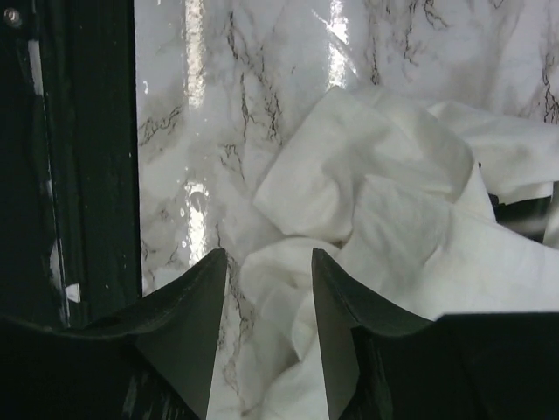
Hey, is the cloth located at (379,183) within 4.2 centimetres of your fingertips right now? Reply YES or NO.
NO
